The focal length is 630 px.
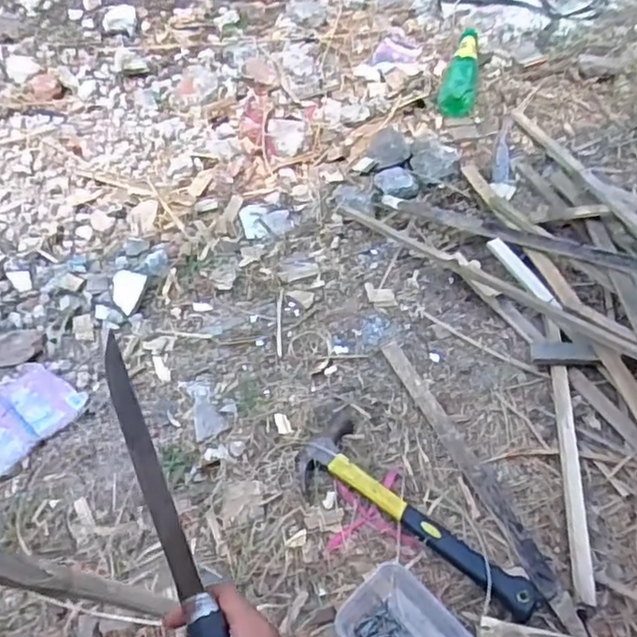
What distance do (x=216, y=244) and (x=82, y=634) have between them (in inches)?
20.31

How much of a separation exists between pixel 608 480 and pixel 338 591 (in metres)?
0.297

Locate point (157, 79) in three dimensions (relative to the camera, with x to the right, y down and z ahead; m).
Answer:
(-0.286, -0.424, 1.121)

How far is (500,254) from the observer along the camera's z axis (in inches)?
31.91

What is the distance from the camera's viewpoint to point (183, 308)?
84.5 cm

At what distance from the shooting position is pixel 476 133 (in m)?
1.033

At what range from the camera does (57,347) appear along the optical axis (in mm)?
824

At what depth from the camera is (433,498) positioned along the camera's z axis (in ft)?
2.114

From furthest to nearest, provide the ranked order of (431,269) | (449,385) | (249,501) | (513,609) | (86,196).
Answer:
1. (86,196)
2. (431,269)
3. (449,385)
4. (249,501)
5. (513,609)

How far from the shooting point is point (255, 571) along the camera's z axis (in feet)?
1.988

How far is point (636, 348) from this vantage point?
0.671 meters

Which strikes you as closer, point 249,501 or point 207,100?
point 249,501

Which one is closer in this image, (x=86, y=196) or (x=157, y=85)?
(x=86, y=196)

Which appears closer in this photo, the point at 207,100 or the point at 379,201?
the point at 379,201

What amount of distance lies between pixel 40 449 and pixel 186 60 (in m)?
0.742

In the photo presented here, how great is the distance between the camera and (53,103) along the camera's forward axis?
1092mm

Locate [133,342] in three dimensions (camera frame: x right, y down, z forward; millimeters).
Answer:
(-240, 31, 821)

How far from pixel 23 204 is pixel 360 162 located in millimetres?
518

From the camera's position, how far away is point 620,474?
2.129 feet

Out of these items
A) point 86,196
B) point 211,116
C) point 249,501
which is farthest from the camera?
point 211,116

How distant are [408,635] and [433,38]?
3.329 ft

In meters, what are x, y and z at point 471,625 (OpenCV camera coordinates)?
(0.138, 0.276, 0.567)

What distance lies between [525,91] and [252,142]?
472 millimetres
